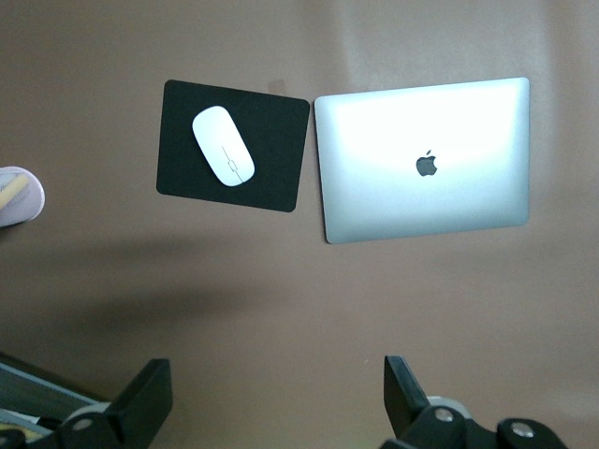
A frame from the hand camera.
Tell me whether the jaws would still fall short of the silver-grey laptop once pushed 0.3 m along their axis. Write 1 for yes and 0 for no.

1

which way to nudge the arm for the silver-grey laptop, left or right
Tell me briefly.

I'd say right.

How far is the silver-grey laptop displaced vertically from the end effector's aim, in the end effector frame, in m? Round it. Tell me briefly.

Roughly 0.13 m up.

